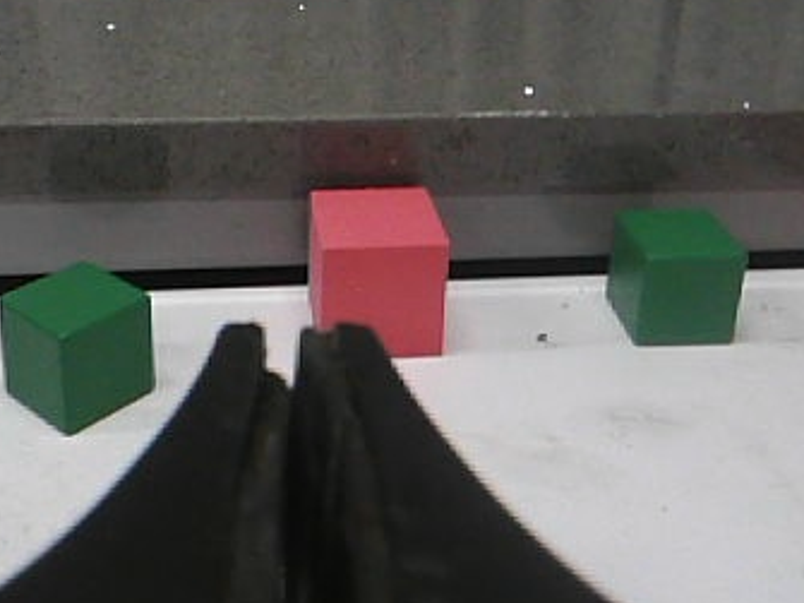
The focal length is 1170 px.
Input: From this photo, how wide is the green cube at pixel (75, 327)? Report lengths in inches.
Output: 3 inches
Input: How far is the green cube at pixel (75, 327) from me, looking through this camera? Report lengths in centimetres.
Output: 49 centimetres
